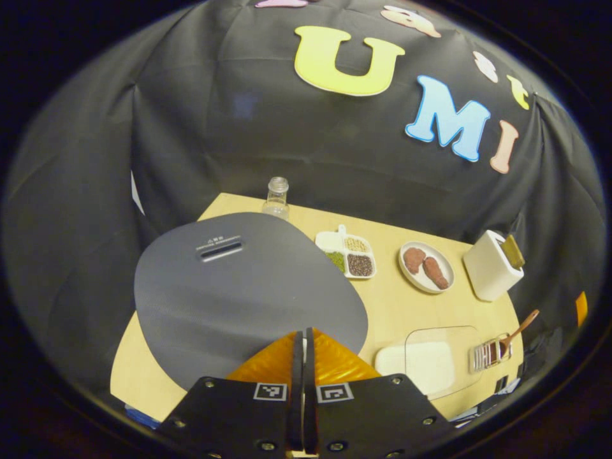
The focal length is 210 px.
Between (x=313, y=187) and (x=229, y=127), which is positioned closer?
(x=229, y=127)

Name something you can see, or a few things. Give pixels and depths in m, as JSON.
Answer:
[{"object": "desk", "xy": [393, 306], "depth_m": 0.431}, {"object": "closed rice cooker", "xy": [243, 287], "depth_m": 0.182}]

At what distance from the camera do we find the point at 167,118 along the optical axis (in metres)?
0.455

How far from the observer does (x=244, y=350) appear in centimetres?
13.6

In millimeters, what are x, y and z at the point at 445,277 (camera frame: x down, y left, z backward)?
(174, -455, -531)

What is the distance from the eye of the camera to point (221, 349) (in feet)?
0.435

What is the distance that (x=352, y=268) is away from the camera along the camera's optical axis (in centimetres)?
49.6

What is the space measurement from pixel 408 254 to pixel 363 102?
545mm

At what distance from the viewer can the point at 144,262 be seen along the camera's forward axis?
17.3 centimetres

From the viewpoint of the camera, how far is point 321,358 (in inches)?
3.83

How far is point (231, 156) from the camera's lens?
585 millimetres

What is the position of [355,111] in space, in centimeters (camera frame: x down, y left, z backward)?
(-39.4, -14.4, -49.4)

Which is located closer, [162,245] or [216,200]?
[162,245]

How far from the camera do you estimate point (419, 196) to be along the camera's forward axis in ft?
2.270

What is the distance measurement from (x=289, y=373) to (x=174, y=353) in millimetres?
116

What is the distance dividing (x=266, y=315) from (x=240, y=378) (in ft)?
0.295

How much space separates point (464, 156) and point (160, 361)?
0.972m

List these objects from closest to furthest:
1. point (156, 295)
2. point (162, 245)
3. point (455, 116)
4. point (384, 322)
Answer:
point (156, 295) → point (162, 245) → point (384, 322) → point (455, 116)
